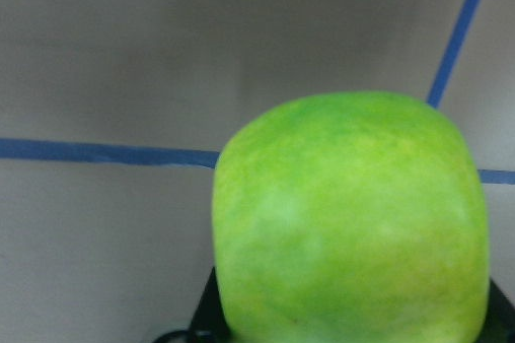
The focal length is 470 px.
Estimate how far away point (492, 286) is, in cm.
12.3
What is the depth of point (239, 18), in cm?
21.5
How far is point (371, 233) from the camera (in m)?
0.103
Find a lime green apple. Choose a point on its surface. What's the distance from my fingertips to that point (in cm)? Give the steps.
Where the fingertips would meet: pixel (345, 283), depth ≈ 16.0 cm
Lime green apple: pixel (350, 211), depth ≈ 10.4 cm
Ahead = object depth − fingertip depth = 10.4 − 16.0 = -5.6 cm
Right of the fingertips ≈ -0.3 cm
Down from the fingertips ≈ -3.6 cm
Straight-line distance = √(ahead² + right² + down²) = √((-5.6)² + (-0.3)² + (-3.6)²) = 6.7 cm
